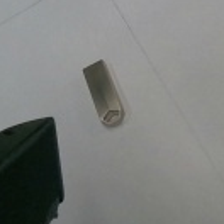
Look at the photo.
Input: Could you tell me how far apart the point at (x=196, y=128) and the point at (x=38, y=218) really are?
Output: 10.2 centimetres.
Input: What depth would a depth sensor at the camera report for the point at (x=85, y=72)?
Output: 20.5 centimetres.
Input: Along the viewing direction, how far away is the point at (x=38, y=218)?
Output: 8.6 centimetres.
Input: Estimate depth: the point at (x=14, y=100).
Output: 22.2 centimetres.
